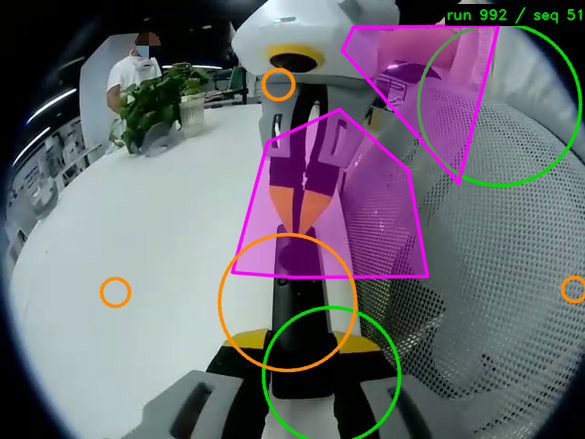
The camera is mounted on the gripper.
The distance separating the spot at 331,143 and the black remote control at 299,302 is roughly 11 centimetres.
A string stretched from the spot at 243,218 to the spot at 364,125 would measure 15 centimetres.
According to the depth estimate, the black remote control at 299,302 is 13 centimetres from the camera.
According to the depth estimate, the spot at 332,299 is 15 centimetres from the camera.
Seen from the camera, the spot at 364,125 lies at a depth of 11 centimetres.
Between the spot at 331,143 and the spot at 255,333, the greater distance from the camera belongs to the spot at 331,143.
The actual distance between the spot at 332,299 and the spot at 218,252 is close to 11 centimetres.
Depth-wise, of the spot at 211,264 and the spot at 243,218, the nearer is the spot at 211,264.
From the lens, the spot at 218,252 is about 17 centimetres away.
